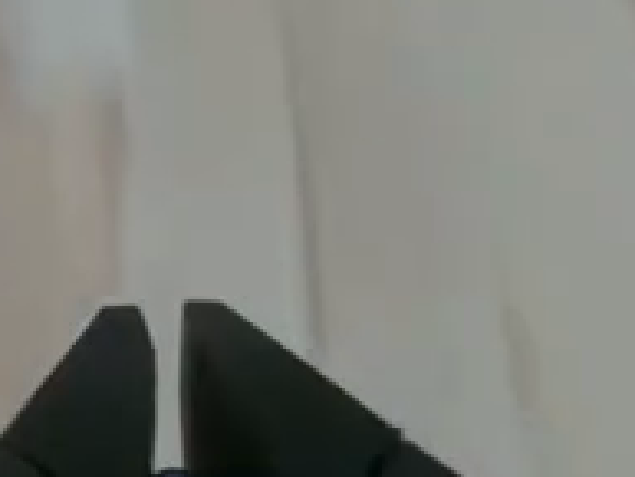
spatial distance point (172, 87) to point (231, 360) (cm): 21.2
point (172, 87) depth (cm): 29.6
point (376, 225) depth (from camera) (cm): 27.7
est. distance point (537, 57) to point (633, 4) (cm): 3.3
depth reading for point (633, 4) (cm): 31.5
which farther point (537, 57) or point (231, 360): point (537, 57)
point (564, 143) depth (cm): 29.1
